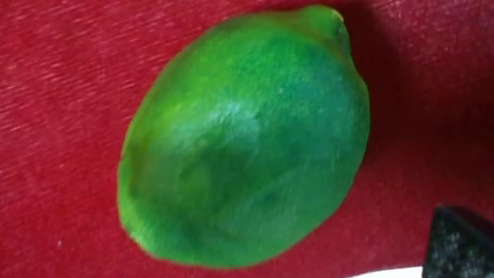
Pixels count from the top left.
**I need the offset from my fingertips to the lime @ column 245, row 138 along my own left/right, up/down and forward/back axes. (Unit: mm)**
Right by 14 mm / up by 8 mm / forward by 37 mm

